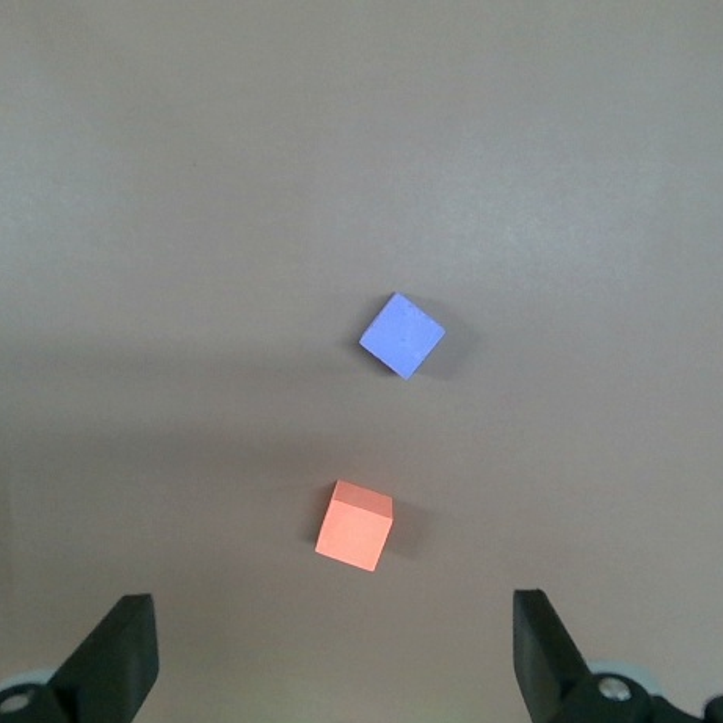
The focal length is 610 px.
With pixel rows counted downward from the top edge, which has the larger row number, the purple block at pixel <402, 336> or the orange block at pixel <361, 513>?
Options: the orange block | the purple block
the orange block

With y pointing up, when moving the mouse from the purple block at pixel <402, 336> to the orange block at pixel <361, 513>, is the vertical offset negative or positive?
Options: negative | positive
negative

